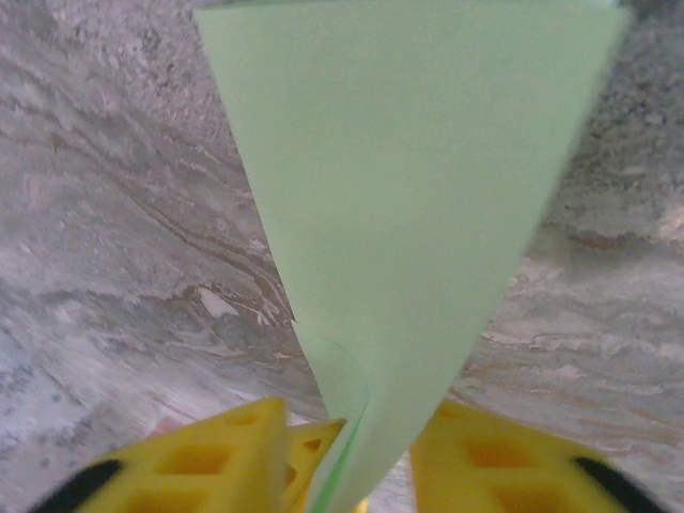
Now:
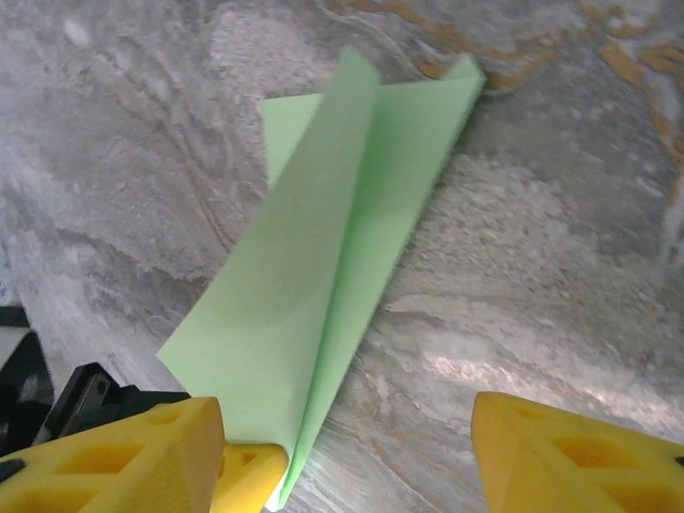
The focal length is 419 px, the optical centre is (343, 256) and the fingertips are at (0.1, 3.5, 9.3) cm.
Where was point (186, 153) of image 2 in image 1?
[100, 158]
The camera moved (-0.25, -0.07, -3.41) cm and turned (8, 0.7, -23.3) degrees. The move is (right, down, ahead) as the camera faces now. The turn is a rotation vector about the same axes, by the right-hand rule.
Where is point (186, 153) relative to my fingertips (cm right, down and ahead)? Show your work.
Match in image 1: (100, 158)
Lens distortion: small
Without the rotation = (100, 158) rotated by (-8, -0.7, 23.3) degrees = (148, 131)
Shift in x = 148 − 186 = -38 px
Pixels from centre = 148 − 343 = -195 px
Depth = (focal length × move right − pixels from centre × move ahead) / shift = (419 × (-0.25) − (-195) × (-3.41)) / (-38) = (-104.75 − 664.95) / (-38) = -769.7 / (-38) = 20.3 cm
Right of the camera = (x − centre x) × depth / focal length = (186 − 343) × 20.3 / 419 = -7.6 cm
Down from the camera = (y − centre y) × depth / focal length = (153 − 256) × 20.3 / 419 = -5.0 cm
Offset = (right, down, depth) − fingertips = (-7.6, -5.0, 20.3) − (0.1, 3.5, 9.3) = (-7.7, -8.5, 11.0) cm
Between the fingers? no
